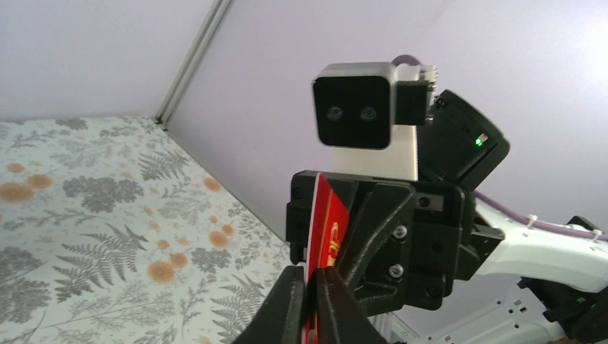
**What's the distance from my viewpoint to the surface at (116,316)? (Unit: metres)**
0.408

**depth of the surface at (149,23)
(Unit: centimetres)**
63.1

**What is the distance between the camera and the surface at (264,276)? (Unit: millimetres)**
628

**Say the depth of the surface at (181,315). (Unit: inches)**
18.2

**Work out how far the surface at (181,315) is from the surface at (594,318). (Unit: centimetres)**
52.5

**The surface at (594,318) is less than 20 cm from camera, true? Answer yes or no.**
no

